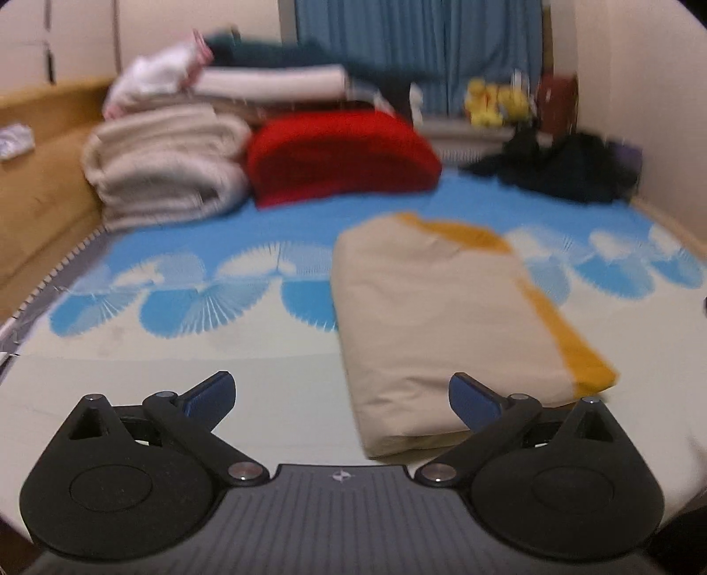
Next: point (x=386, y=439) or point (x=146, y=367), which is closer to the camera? point (x=386, y=439)
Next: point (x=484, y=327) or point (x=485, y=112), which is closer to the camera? point (x=484, y=327)
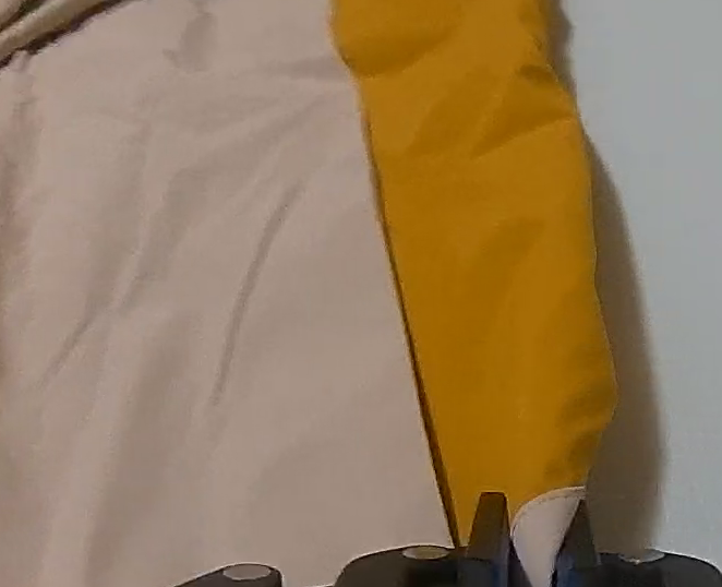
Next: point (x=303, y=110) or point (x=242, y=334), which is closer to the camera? point (x=242, y=334)
